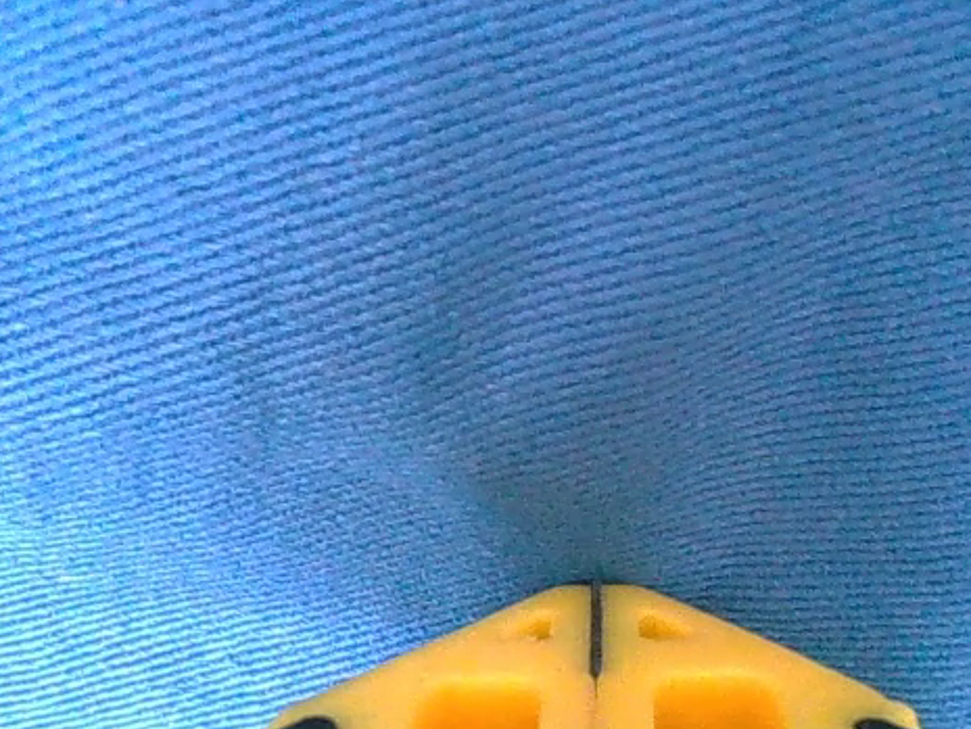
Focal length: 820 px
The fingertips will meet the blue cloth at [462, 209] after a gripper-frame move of 13 mm left, 48 mm up and 6 mm forward.
